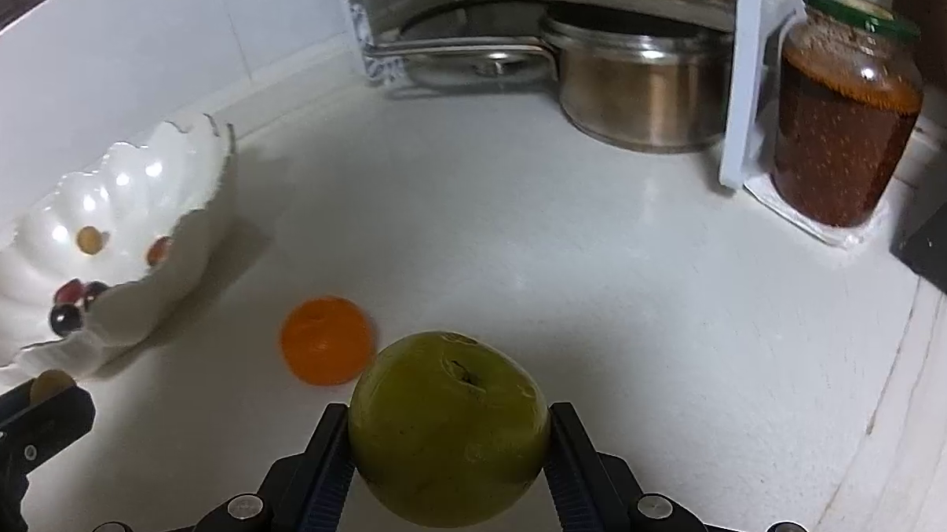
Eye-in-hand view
Would the apple at (447, 422) go between two walls 0.019 m apart? Answer: no
Please tell me the depth of the bowl at (168, 184) as seen from the camera. Answer: Maybe 0.380 m.
Give your best guess for how wide the smooth round orange at (325, 337) is. Answer: I'd say 0.044 m.
From where this photo was taken, how far away is the smooth round orange at (325, 337)? Answer: Close to 0.215 m.
